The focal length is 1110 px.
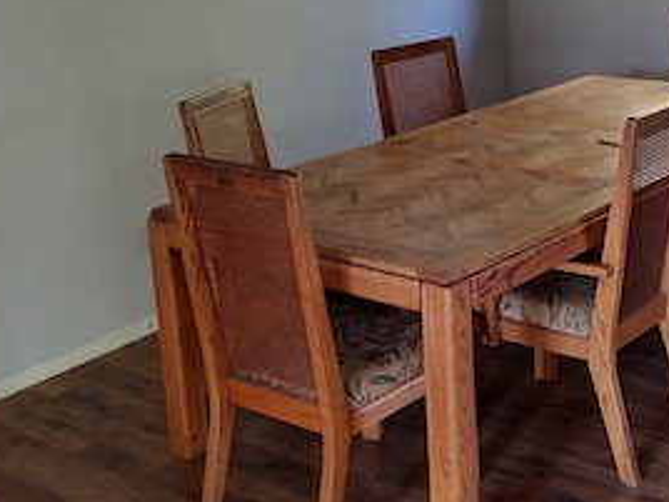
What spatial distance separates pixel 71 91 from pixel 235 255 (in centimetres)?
135

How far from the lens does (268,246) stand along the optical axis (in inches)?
86.8

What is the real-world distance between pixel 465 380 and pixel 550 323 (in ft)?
1.56

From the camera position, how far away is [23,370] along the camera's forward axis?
3.45m

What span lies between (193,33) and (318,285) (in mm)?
1794

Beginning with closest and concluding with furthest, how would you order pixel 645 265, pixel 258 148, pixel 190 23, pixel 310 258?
pixel 310 258 < pixel 645 265 < pixel 258 148 < pixel 190 23

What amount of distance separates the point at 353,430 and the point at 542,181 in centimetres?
85

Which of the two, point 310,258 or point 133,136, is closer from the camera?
point 310,258

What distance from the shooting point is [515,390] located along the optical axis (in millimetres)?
3173

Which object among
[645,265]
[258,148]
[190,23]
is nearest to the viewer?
[645,265]

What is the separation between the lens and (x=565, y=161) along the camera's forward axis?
9.65 feet

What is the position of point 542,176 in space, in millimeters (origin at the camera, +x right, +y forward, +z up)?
(538, 2815, 194)

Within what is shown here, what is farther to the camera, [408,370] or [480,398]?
[480,398]

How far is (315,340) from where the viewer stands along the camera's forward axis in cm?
223

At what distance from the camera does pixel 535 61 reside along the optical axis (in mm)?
5165

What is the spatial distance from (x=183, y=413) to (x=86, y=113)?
1082 mm

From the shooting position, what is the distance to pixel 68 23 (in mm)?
3349

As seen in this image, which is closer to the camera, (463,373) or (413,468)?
(463,373)

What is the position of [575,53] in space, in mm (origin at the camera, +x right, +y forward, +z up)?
(1118, 5021, 915)

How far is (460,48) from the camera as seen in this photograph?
4.93 m

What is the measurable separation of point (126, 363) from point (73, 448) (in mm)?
555

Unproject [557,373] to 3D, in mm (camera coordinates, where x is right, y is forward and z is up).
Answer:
(658, 3247, -357)

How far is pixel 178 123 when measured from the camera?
3.73m
